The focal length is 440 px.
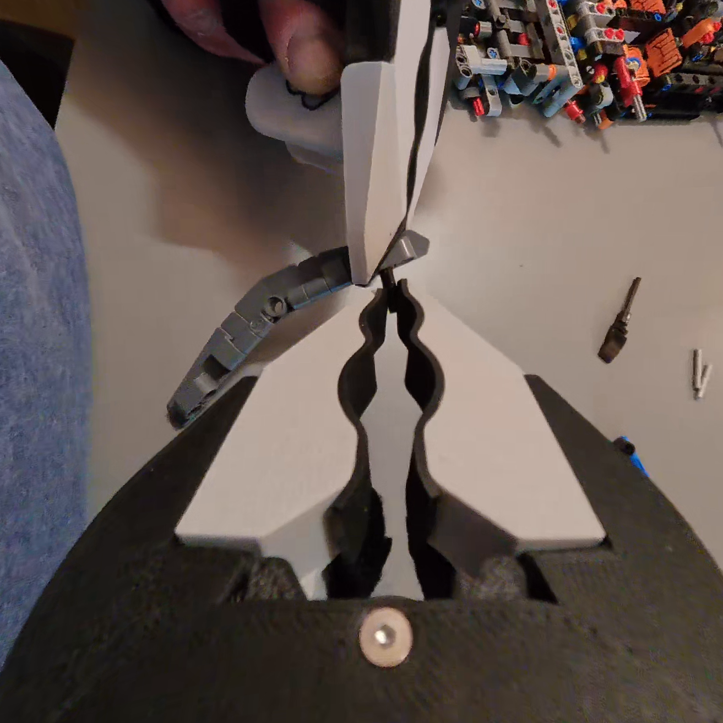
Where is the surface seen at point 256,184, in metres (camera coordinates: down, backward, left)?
(-0.079, -0.193, 0.045)

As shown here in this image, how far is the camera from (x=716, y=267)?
270mm

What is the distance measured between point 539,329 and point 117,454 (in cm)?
19.4

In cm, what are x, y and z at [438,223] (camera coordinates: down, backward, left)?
(-7.0, -21.6, -4.0)

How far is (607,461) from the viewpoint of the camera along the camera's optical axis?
7.4cm

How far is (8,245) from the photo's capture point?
0.111 metres

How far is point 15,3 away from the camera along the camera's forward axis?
579 millimetres

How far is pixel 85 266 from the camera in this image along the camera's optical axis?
0.534 ft

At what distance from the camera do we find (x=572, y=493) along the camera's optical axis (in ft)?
0.228

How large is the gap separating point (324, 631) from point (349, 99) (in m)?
0.127

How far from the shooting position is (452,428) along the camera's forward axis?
8.1 centimetres

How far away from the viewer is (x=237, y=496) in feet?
0.237

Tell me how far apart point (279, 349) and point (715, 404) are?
255 mm

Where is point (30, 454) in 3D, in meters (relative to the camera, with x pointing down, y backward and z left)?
(0.021, -0.112, 0.077)

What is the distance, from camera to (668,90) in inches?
9.99
